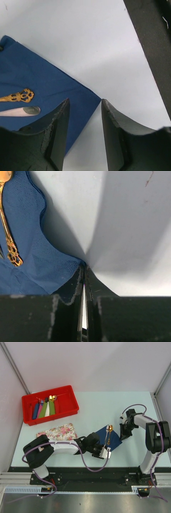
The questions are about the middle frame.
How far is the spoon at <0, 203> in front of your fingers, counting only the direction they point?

Approximately 26 mm.

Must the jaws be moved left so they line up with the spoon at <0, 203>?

Yes.

